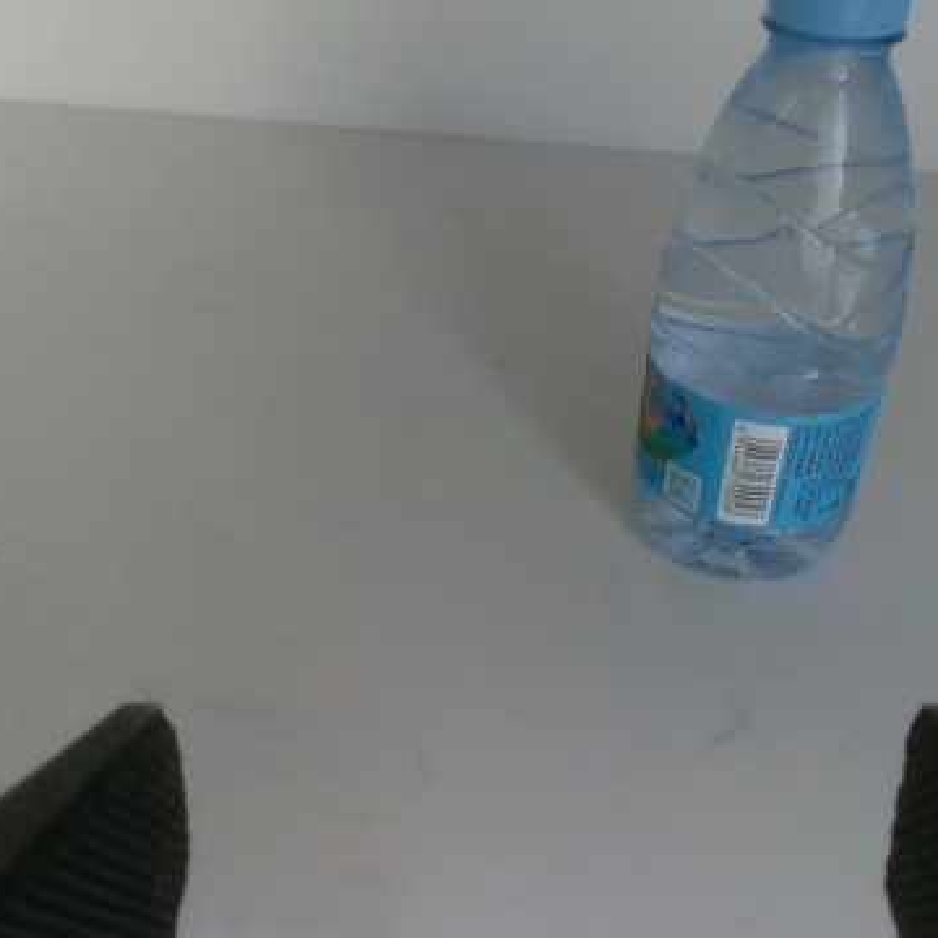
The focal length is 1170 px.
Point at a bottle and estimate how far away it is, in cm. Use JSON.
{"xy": [788, 251], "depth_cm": 27.7}
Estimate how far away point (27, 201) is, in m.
0.537
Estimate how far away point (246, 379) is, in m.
0.423
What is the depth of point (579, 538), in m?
0.357
